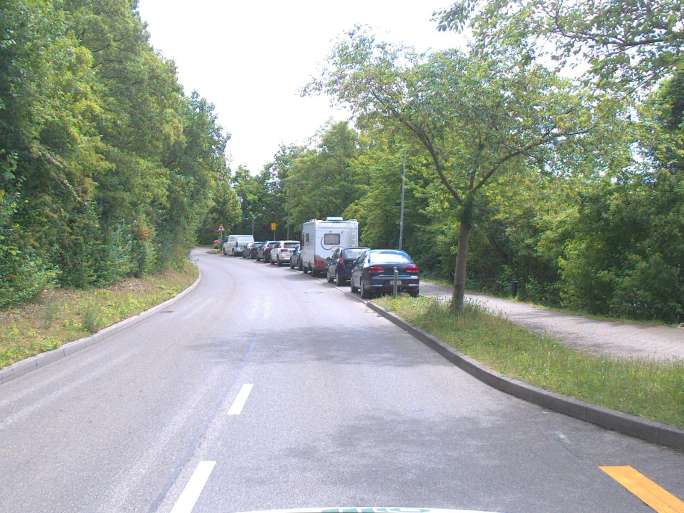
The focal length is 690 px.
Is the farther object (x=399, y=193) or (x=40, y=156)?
(x=399, y=193)

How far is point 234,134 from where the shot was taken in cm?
2856

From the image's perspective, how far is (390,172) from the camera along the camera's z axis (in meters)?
37.8

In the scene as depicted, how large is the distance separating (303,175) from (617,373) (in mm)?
55167

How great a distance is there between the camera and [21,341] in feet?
32.2

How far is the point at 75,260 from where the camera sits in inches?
673

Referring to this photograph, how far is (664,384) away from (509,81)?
568cm

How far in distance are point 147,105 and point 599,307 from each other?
12.5m

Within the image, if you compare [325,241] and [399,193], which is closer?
[325,241]

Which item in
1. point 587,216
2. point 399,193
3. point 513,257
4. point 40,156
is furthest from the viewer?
point 399,193

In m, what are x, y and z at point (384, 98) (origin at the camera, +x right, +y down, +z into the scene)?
(0.77, -2.73, 12.54)

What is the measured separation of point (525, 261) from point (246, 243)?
43.3 meters

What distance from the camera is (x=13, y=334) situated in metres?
10.5

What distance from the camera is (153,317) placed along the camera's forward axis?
1607cm

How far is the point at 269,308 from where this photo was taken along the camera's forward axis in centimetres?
1888

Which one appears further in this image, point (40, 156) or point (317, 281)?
point (317, 281)

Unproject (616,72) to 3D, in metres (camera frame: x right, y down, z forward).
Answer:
(2.91, -1.87, 7.33)

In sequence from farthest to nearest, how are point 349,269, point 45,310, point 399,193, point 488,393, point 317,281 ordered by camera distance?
1. point 399,193
2. point 317,281
3. point 349,269
4. point 45,310
5. point 488,393

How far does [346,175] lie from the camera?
6029 cm

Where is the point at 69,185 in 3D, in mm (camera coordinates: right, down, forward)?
(-5261, -1302, 13287)

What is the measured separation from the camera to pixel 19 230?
41.4 feet

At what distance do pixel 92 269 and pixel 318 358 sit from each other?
9933 mm

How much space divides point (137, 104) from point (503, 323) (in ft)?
41.9
